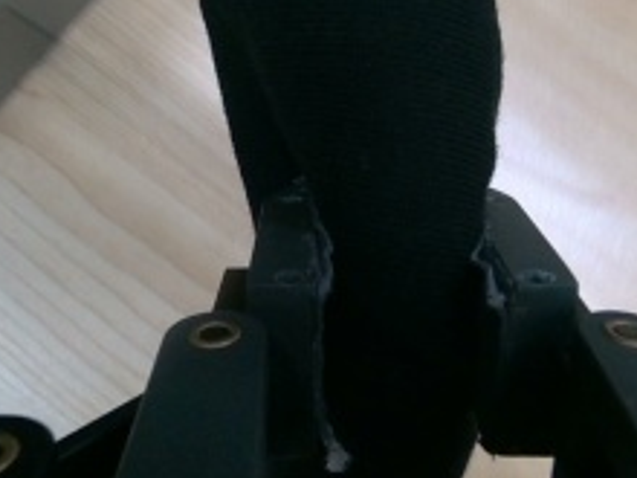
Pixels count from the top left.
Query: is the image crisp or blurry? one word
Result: Blurry
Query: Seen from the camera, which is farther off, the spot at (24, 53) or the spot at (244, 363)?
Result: The spot at (24, 53)
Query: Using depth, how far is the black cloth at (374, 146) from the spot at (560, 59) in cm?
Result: ~16.8 centimeters
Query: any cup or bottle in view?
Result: No, neither one.
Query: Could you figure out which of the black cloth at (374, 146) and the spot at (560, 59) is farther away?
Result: The spot at (560, 59)
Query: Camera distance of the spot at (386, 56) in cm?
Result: ~7.9 centimeters
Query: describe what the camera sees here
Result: A dark two-jaw gripper with worn, frayed pads is around a piece of black knit fabric, above a light wood-grain surface.
